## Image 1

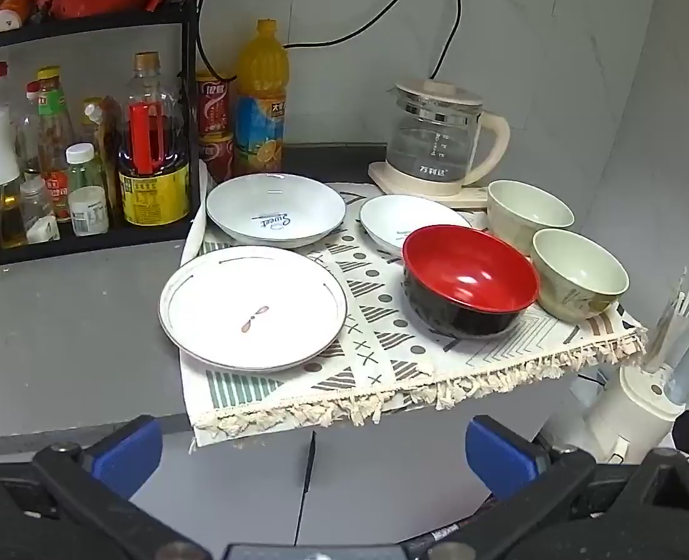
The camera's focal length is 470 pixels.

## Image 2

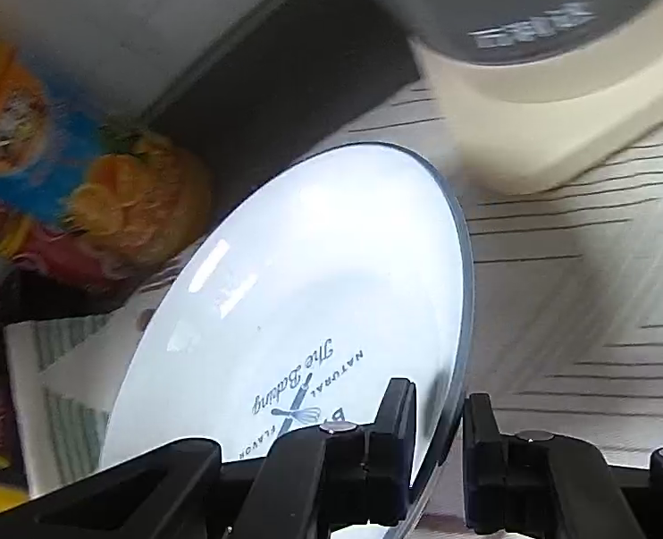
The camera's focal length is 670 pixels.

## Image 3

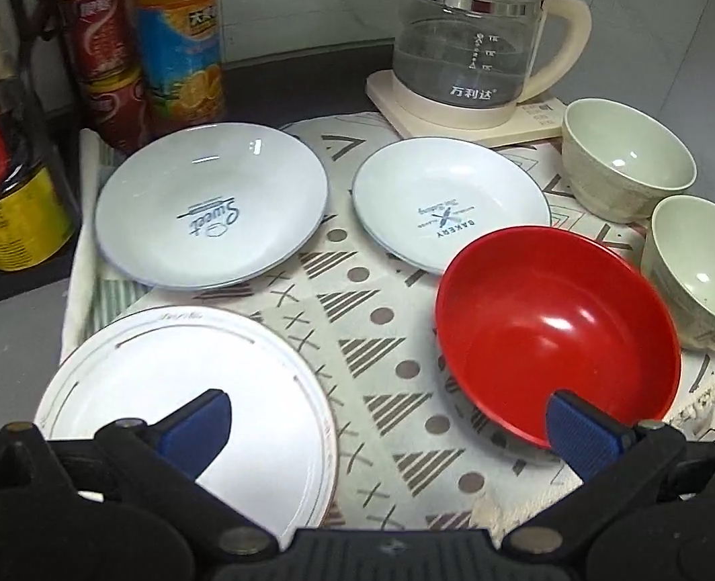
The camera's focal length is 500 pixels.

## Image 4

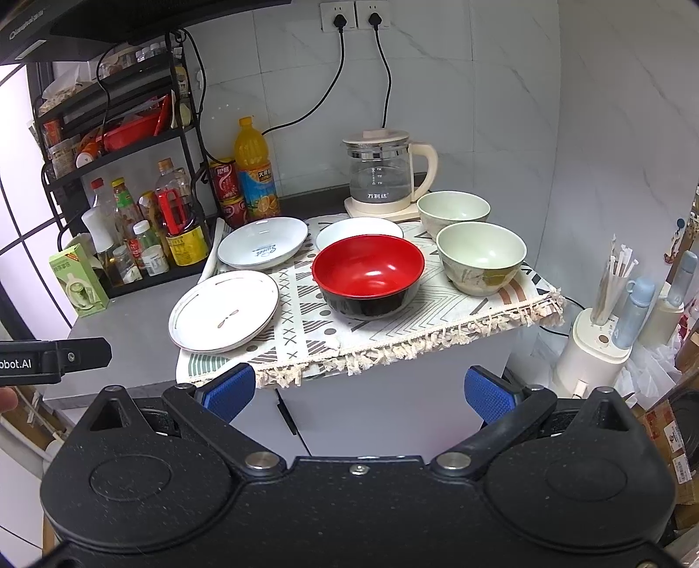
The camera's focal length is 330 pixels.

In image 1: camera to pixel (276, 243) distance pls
23.0 inches

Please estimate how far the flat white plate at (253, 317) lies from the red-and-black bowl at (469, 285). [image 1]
10.5 inches

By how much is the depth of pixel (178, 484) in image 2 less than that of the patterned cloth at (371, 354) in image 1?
15.7 inches

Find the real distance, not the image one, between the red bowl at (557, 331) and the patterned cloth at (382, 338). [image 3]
5.0 inches

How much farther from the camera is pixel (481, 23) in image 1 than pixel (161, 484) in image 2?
27.9 inches

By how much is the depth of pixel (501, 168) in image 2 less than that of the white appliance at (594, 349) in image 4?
16.5 inches

